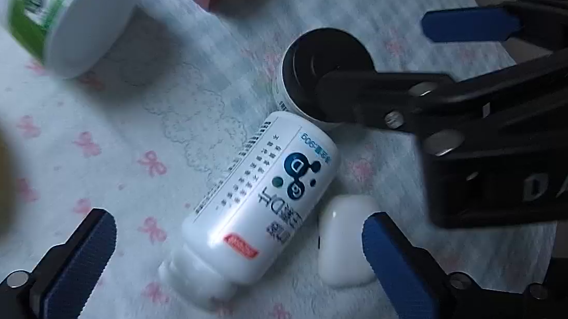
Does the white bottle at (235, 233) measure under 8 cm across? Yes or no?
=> yes
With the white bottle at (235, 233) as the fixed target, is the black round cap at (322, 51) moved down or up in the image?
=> down
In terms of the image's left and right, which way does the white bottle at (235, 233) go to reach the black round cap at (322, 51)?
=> right
